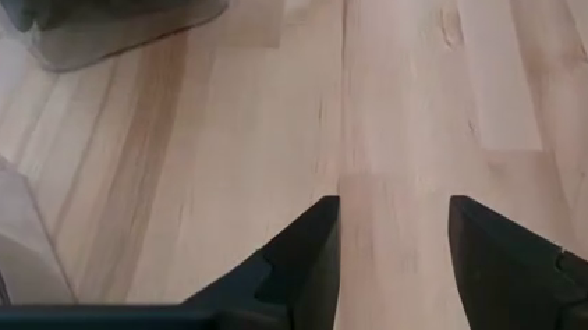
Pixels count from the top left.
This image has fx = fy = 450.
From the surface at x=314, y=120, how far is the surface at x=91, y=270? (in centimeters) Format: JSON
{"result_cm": 15.5}
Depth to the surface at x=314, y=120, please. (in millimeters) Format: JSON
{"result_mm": 302}
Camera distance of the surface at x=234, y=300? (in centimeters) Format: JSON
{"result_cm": 6.3}
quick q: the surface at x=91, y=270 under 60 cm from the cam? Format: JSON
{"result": true}
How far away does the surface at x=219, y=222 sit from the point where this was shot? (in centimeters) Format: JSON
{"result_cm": 27.3}
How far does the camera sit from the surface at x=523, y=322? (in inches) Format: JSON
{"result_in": 2.6}
